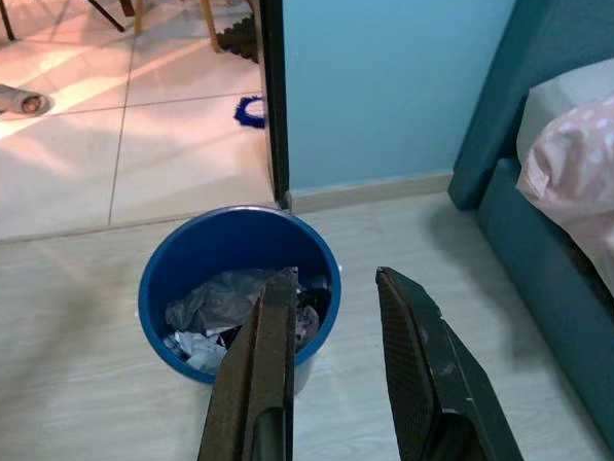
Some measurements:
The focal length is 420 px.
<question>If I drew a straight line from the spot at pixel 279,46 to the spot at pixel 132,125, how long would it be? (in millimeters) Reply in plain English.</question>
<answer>The distance of the spot at pixel 279,46 from the spot at pixel 132,125 is about 710 mm.</answer>
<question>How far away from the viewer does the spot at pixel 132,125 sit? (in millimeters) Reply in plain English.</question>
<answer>Relative to the camera, the spot at pixel 132,125 sits at a depth of 1240 mm.</answer>
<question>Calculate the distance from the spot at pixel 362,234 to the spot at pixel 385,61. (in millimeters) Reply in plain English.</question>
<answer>The 3D distance between the spot at pixel 362,234 and the spot at pixel 385,61 comes to 392 mm.</answer>
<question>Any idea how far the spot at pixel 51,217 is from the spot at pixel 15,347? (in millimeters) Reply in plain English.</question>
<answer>The segment joining the spot at pixel 51,217 and the spot at pixel 15,347 has a length of 327 mm.</answer>
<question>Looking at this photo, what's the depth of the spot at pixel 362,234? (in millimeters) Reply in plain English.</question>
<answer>In camera coordinates, the spot at pixel 362,234 has a depth of 1000 mm.</answer>
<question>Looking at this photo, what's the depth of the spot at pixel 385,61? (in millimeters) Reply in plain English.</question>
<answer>The estimated depth of the spot at pixel 385,61 from the camera is 766 mm.</answer>
